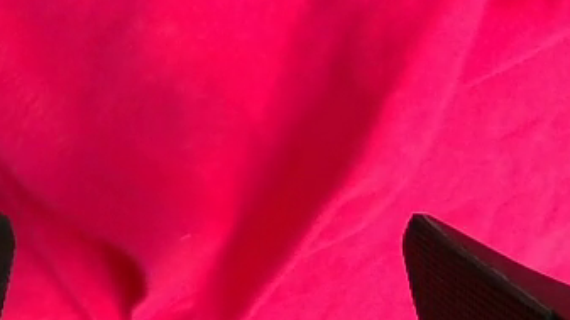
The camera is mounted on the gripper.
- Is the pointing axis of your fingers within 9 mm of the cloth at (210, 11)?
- no
